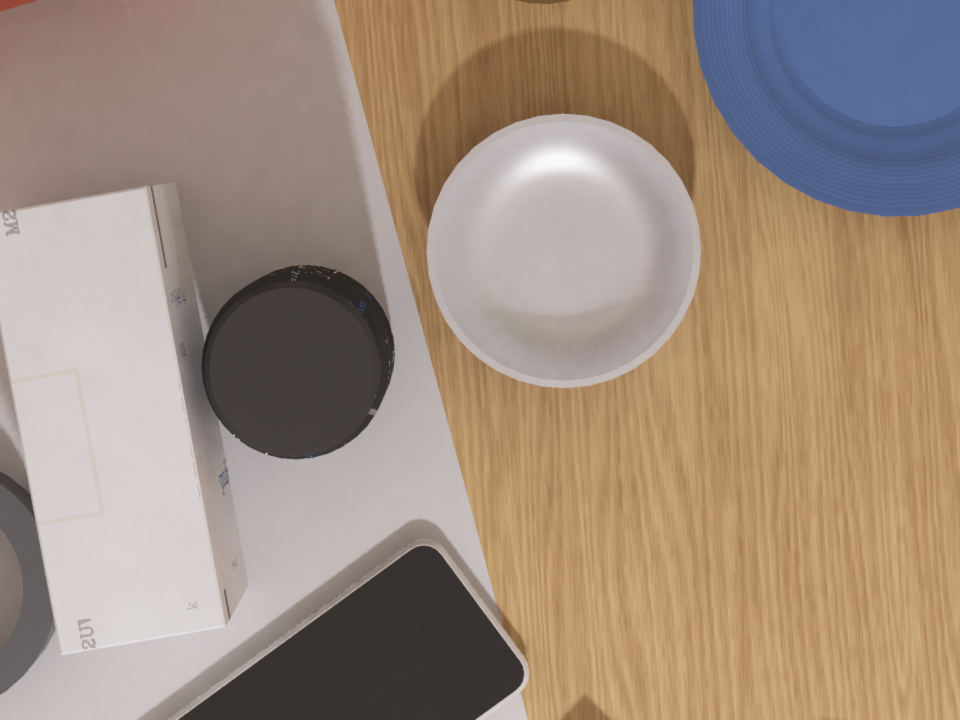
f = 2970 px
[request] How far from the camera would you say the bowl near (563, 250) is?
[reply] 119.9 cm.
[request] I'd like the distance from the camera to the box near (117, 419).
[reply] 110.2 cm.
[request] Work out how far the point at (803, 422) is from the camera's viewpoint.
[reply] 120.8 cm.
